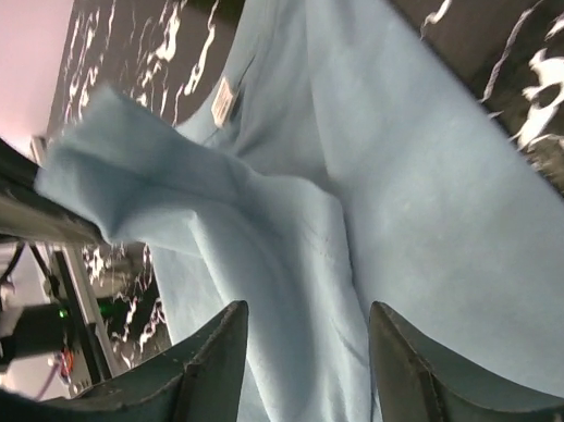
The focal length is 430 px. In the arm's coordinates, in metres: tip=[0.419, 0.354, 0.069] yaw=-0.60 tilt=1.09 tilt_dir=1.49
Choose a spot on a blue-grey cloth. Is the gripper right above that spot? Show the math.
Blue-grey cloth: at (357, 184)
Where the gripper would land: (391, 298)
Offset right in the picture ≈ -0.017 m
Offset up in the picture ≈ 0.053 m
Picture right, in the arm's axes = (cos(yaw), sin(yaw)) = (cos(-0.60), sin(-0.60)) = (0.825, -0.565)
Picture up, in the arm's axes = (-sin(yaw), cos(yaw)) = (0.565, 0.825)
Move = offset right * picture right + offset up * picture up = -0.017 * (0.825, -0.565) + 0.053 * (0.565, 0.825) = (0.016, 0.053) m
New position = tip + move = (0.419, 0.354) + (0.016, 0.053) = (0.435, 0.407) m
Distance to move = sqrt(0.016^2 + 0.053^2) = 0.055 m
Lined up (within 0.02 m)? 0.055 >= 0.02, so no
